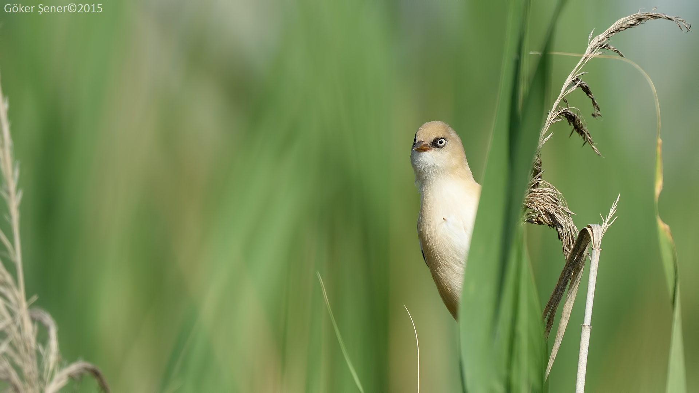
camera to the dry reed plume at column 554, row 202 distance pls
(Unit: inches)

about 9.4 inches

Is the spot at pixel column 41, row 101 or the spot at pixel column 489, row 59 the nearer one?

the spot at pixel column 41, row 101

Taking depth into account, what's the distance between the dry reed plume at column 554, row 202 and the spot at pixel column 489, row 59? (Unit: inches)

about 4.4 inches

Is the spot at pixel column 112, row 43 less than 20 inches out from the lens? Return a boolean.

true

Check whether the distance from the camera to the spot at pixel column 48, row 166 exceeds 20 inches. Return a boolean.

false

